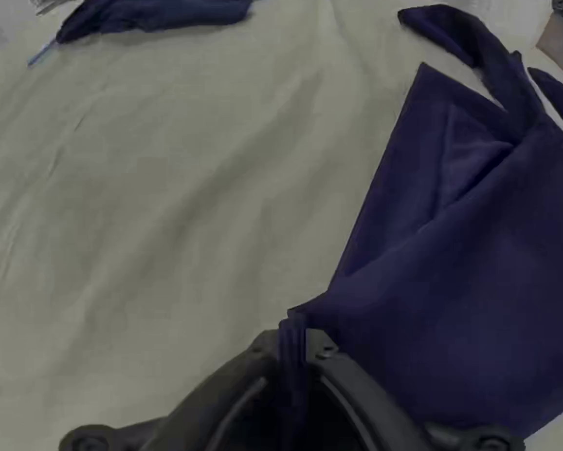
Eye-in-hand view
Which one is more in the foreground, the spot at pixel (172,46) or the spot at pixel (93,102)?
spot at pixel (93,102)
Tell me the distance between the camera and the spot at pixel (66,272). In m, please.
0.153
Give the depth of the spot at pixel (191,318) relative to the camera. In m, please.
0.146
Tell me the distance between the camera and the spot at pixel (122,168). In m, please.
0.196
